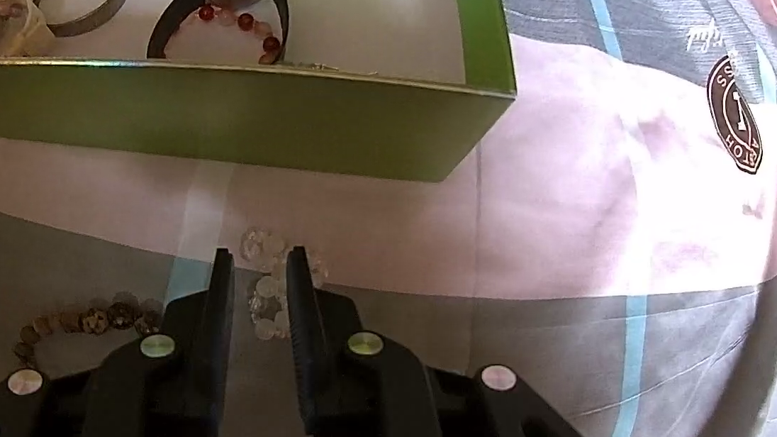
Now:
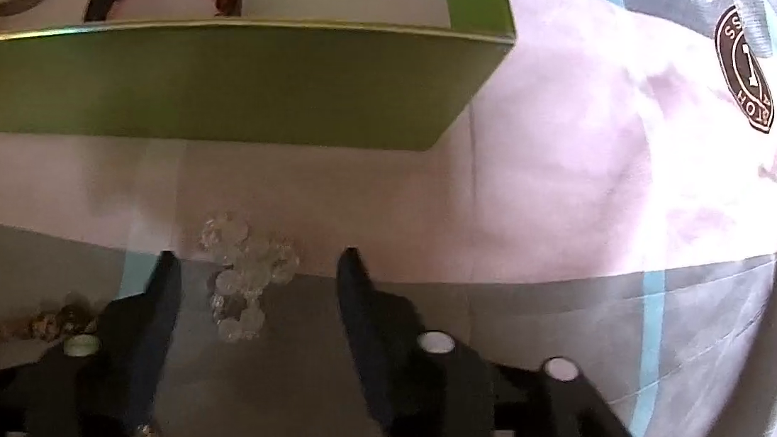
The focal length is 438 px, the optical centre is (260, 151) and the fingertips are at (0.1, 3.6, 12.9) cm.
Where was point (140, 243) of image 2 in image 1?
[188, 251]
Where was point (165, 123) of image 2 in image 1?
[215, 147]
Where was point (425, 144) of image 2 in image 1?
[438, 177]
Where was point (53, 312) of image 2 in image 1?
[102, 308]
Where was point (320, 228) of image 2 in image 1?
[347, 244]
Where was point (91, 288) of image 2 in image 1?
[140, 288]
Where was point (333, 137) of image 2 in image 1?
[361, 168]
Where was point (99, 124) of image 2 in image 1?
[154, 144]
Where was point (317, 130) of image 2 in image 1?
[348, 161]
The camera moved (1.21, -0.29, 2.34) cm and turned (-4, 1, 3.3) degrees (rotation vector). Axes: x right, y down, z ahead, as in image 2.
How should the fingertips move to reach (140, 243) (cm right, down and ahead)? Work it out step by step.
Same point in image 1: (188, 251)
Lens distortion: small
Corrected for the turn = (188, 251) rotated by (4, -1, -3.3) degrees = (186, 224)
Shift in x = 186 - 140 = 46 px
Pixels from centre = 186 - 260 = -74 px
Depth = (focal length * move right - pixels from centre * move ahead) / shift = (438 * 1.21 - (-74) * 2.34) / 46 = (529.98 - (-173.16)) / 46 = 703.14 / 46 = 15.3 cm
Right of the camera: about -4.4 cm
Down from the camera: about 3.4 cm
Offset = (right, down, depth) - fingertips = (-4.4, 3.4, 15.3) - (0.1, 3.6, 12.9) = (-4.5, -0.2, 2.4) cm
Would the fingertips close on that exact spot? no
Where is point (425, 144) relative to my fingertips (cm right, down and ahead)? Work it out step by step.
Same point in image 1: (438, 177)
Lens distortion: small
Corrected for the turn = (438, 177) rotated by (4, -1, -3.3) degrees = (429, 136)
Shift in y = 136 - 144 = -8 px, too small to triangulate
Depth by eye: about 13.9 cm
Right of the camera: about 5.5 cm
Down from the camera: about -0.2 cm
Offset = (right, down, depth) - fingertips = (5.5, -0.2, 13.9) - (0.1, 3.6, 12.9) = (5.4, -3.8, 1.0) cm
Would the fingertips close on that exact spot? no
